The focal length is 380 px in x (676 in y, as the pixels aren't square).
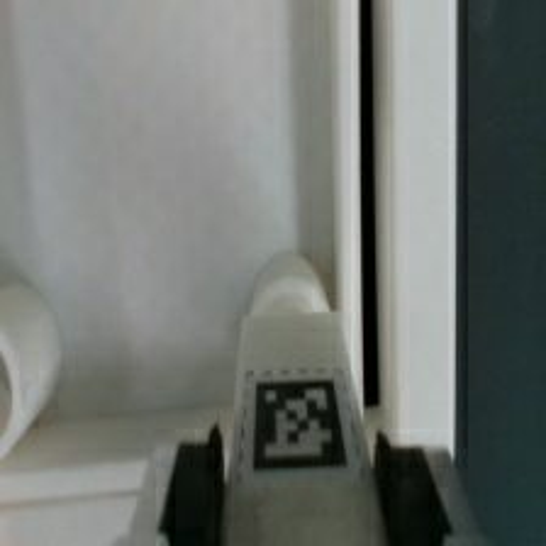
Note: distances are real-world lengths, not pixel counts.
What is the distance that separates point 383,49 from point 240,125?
5.7cm

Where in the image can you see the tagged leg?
(298,403)

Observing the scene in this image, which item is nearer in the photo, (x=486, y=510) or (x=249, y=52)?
(x=249, y=52)

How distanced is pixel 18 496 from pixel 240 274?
9.7 cm

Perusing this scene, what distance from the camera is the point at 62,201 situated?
159mm

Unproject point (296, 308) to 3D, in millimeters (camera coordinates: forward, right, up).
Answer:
(136, 7, -8)

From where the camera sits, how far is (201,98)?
0.505ft

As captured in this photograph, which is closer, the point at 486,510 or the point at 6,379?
the point at 6,379

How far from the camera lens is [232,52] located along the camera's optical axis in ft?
0.498

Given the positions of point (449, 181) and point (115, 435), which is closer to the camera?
point (449, 181)

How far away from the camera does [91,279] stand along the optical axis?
16.2 cm

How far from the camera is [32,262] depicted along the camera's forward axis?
0.161 metres

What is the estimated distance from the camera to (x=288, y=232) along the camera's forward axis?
159 millimetres

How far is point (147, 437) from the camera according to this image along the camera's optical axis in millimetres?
159

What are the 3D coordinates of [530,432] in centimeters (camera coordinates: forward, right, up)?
(16.8, 11.1, -4.0)

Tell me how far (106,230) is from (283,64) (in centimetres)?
8.2

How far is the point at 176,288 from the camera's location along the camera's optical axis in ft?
0.533

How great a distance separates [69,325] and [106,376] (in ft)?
0.063
